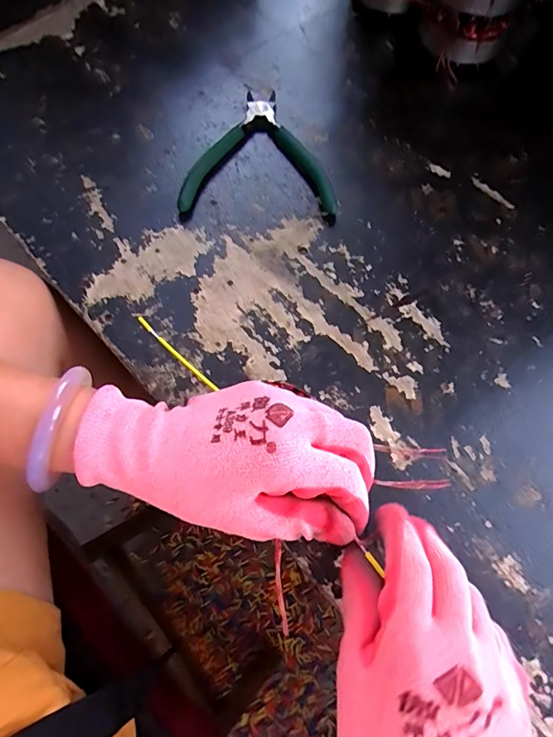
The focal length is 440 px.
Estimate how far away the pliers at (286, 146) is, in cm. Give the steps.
Opposite edges: (176, 201), (337, 201)
Real size across the line of sight: about 14.3 cm
Size in the image = 337 - 176 = 161 px
Depth = focal length * real size / size in the image = 440 * 14.3 / 161 = 39.1 cm
